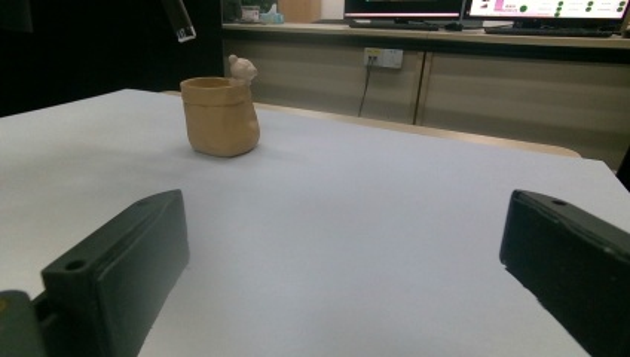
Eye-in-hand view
depth of point x=288, y=292
(in mm)
194 mm.
Could you estimate how far point x=37, y=118 is from the camera? (in mm)
486 mm.
Is point x=606, y=49 set back farther from the camera than point x=199, y=136?
Yes.
what is distance of point x=508, y=88 to the camera
(in mm)
1307 mm.
For this image, determine the depth of point x=467, y=301. (in mm)
189 mm.
Depth to point x=354, y=194, please. (in mm)
296 mm.
how far apart point x=508, y=88 and point x=37, y=118
(in mm)
1493 mm.
